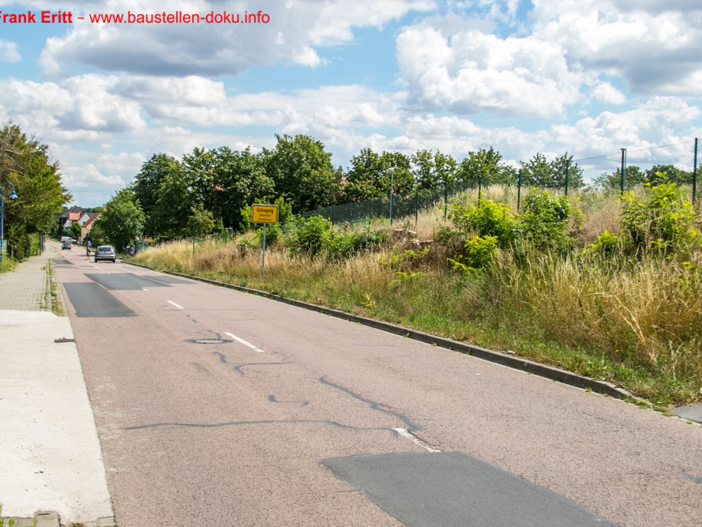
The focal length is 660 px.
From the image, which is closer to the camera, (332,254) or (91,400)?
(91,400)

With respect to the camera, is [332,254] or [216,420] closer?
[216,420]

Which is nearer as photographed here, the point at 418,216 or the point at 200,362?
the point at 200,362

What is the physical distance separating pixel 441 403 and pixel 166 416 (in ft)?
9.95

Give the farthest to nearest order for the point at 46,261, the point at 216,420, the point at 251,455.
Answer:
the point at 46,261 → the point at 216,420 → the point at 251,455

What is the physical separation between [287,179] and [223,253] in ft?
70.9

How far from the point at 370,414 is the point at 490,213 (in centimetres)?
1007

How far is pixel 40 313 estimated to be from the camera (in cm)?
1601

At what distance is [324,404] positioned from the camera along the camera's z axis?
745 cm

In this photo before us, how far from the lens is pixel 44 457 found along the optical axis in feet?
17.8

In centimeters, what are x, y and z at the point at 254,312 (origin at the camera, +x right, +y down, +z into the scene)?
(-260, 132, 1791)

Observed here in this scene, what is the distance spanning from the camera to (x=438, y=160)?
213ft

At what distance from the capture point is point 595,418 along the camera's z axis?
7.06m

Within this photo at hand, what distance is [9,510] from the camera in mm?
4233

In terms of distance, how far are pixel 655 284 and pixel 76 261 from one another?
67.0 metres

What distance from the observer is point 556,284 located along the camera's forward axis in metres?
11.8

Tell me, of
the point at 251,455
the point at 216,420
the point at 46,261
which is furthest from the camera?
the point at 46,261

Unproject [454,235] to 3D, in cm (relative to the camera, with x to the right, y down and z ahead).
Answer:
(278, -77, 1781)

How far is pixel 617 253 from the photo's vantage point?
503 inches

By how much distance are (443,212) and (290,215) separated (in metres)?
16.4

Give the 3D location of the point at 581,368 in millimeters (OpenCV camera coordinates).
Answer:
(3149, 1434, 9034)

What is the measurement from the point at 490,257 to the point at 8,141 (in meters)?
38.6

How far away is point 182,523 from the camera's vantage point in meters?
4.23
